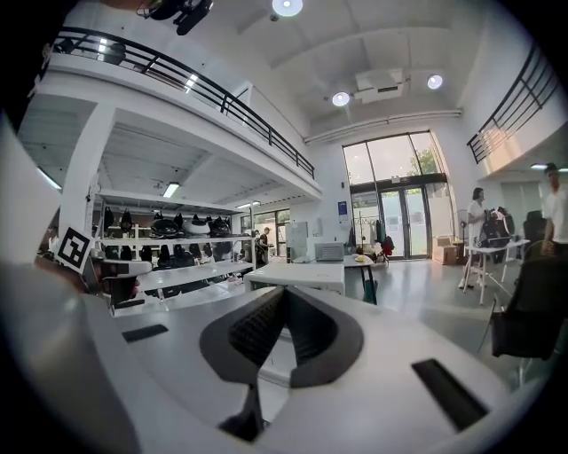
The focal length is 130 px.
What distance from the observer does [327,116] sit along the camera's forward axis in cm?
443.9

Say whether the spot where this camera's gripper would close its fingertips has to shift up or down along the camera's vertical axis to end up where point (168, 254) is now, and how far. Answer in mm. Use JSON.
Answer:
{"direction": "down", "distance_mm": 390}

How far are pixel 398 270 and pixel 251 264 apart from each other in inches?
145.78

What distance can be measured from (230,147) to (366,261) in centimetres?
249.4

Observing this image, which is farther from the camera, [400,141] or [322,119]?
[322,119]

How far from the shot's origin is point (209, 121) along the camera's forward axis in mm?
1405

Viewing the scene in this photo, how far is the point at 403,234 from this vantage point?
136.21 inches

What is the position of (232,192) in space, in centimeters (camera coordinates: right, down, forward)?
(-184.6, -99.3, 430.6)

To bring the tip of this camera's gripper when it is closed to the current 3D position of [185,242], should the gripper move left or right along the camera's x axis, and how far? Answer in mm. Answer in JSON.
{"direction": "left", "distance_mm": 1089}

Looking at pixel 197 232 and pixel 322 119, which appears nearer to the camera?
pixel 197 232

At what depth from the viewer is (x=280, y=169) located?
2.77m

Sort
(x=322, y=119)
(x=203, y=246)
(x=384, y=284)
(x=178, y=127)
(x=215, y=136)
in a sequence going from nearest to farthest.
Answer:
1. (x=178, y=127)
2. (x=215, y=136)
3. (x=203, y=246)
4. (x=384, y=284)
5. (x=322, y=119)

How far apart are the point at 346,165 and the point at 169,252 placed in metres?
5.46

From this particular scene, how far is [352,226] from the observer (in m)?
4.19

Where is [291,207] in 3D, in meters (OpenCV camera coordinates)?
(0.197, -0.622, 5.470)

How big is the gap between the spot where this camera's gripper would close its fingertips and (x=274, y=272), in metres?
0.50

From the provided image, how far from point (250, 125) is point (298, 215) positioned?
358.3cm

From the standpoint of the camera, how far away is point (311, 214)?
16.386 feet

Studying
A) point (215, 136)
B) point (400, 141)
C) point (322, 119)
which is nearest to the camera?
point (215, 136)

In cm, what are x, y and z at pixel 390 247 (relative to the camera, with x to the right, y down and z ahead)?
(312.3, 77.2, 341.0)

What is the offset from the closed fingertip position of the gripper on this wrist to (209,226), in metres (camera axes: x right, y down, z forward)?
(-1.040, 0.006, 1.558)

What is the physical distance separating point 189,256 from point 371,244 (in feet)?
15.12

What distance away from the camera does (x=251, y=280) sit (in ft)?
1.91

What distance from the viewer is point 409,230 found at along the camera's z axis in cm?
335.9

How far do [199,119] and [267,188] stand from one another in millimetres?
2618

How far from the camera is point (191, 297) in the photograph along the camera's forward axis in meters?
1.53

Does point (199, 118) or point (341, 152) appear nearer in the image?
point (199, 118)
